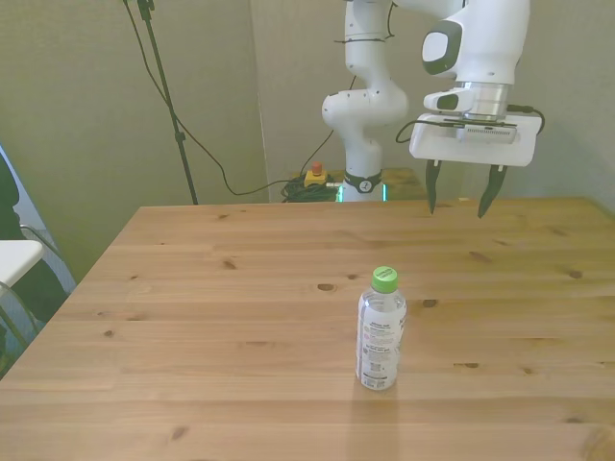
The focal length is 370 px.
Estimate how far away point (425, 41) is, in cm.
64.9
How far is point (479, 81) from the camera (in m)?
0.56
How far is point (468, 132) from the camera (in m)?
0.61
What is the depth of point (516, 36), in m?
0.54
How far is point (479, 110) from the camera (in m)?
0.58
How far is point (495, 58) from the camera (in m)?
0.55
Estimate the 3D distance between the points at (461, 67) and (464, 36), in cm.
4.3
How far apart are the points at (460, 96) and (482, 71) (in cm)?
4.4
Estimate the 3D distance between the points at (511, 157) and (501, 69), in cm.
14.4
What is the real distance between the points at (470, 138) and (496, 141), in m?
0.04
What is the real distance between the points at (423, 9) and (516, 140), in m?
0.35
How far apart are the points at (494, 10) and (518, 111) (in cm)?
16.1
